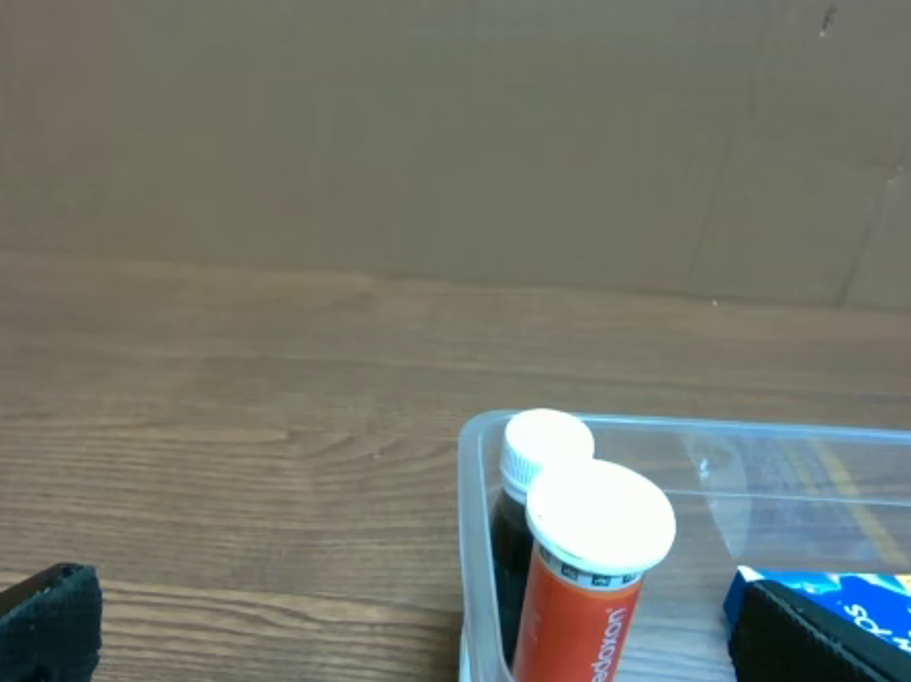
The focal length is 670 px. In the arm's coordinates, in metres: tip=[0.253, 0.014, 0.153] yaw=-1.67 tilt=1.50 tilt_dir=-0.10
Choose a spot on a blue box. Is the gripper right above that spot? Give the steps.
Blue box: at (903, 625)
Spot straight below the gripper: below the image
Offset right in the image ≈ 0.202 m
Offset up in the image ≈ 0.108 m
Image right, in the arm's axes = (cos(yaw), sin(yaw)) = (cos(-1.67), sin(-1.67)) = (-0.099, -0.995)
Image up, in the arm's axes = (-sin(yaw), cos(yaw)) = (0.995, -0.099)
Move = offset right × image right + offset up × image up = 0.202 × (-0.099, -0.995) + 0.108 × (0.995, -0.099) = (0.087, -0.212) m
Target = tip + move = (0.253, 0.014) + (0.087, -0.212) = (0.340, -0.198) m
Distance to move = √(0.087² + (-0.212)²) = 0.229 m
Lined up (within 0.02 m)? 0.229 ≥ 0.02, so no
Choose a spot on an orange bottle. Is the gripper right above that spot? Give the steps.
Orange bottle: at (585, 593)
Spot straight below the gripper: below the image
Offset right in the image ≈ 0.042 m
Offset up in the image ≈ 0.037 m
Image right, in the arm's axes = (cos(yaw), sin(yaw)) = (cos(-1.67), sin(-1.67)) = (-0.099, -0.995)
Image up, in the arm's axes = (-sin(yaw), cos(yaw)) = (0.995, -0.099)
Move = offset right × image right + offset up × image up = 0.042 × (-0.099, -0.995) + 0.037 × (0.995, -0.099) = (0.033, -0.045) m
Target = tip + move = (0.253, 0.014) + (0.033, -0.045) = (0.286, -0.031) m
Distance to move = √(0.033² + (-0.045)²) = 0.056 m
Lined up (within 0.02 m)? 0.056 ≥ 0.02, so no
